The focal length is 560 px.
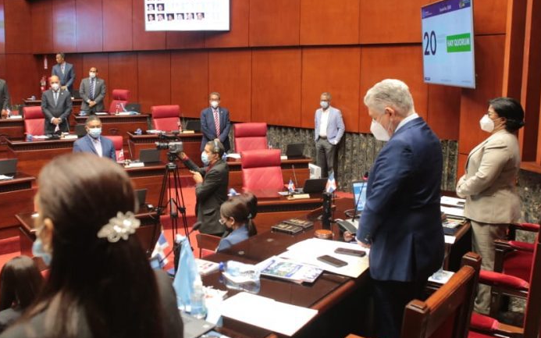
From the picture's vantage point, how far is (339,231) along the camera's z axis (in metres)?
3.64

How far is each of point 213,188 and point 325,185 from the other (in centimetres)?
112

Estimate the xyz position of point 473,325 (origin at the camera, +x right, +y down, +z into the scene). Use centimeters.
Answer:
(84, 65, 246)

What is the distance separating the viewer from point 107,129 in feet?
31.2

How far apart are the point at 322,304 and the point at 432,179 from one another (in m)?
0.76

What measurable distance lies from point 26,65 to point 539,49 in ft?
38.3

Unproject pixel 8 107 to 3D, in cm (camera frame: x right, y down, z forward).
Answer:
(-469, -110, 963)

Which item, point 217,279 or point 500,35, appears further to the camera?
point 500,35

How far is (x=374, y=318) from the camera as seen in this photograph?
3238 mm

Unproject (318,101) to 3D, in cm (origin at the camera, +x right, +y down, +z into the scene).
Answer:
(73, -103, 863)

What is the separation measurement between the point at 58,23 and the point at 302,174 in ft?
27.3

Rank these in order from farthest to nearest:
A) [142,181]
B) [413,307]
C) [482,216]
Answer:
1. [142,181]
2. [482,216]
3. [413,307]

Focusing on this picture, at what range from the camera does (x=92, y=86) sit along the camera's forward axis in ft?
33.7

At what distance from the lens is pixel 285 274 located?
2.73m

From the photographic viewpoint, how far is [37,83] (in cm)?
1346

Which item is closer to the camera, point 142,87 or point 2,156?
point 2,156

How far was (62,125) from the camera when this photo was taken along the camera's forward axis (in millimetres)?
8622

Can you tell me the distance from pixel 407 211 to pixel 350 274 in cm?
42

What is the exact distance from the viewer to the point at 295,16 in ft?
28.4

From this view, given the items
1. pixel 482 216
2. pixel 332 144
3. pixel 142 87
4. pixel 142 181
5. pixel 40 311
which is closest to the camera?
pixel 40 311

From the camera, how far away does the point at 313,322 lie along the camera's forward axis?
3.38m

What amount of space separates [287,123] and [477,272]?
7.36 metres

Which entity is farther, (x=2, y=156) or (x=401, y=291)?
(x=2, y=156)
